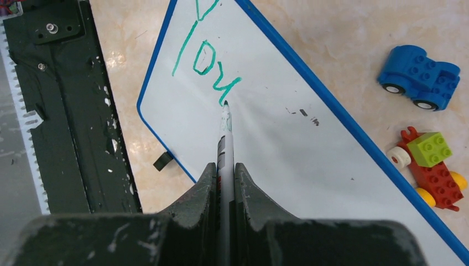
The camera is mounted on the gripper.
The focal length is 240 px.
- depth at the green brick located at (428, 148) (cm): 28.3
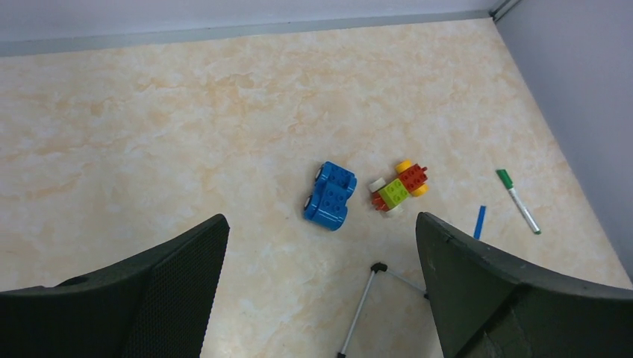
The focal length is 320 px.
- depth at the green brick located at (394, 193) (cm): 47.7
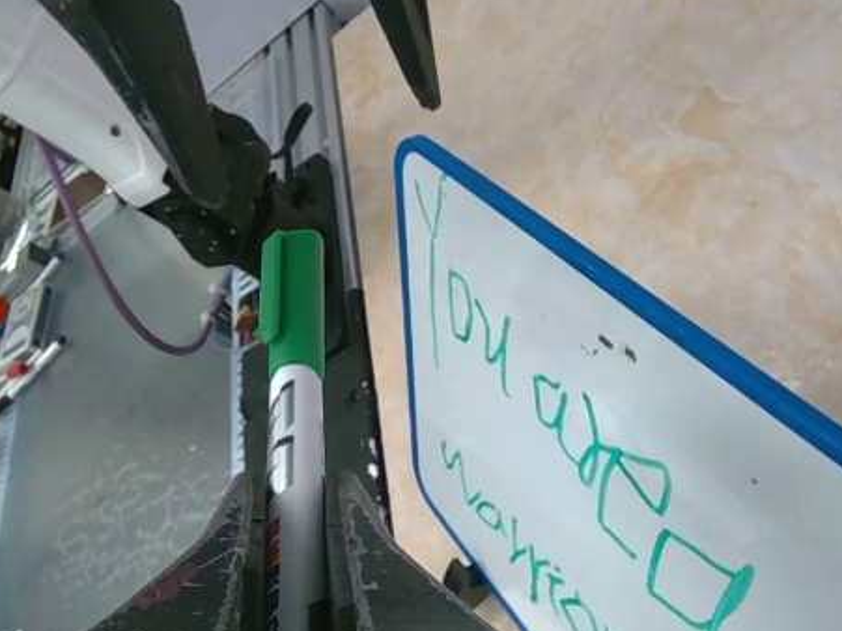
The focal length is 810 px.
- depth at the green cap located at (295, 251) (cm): 17.6
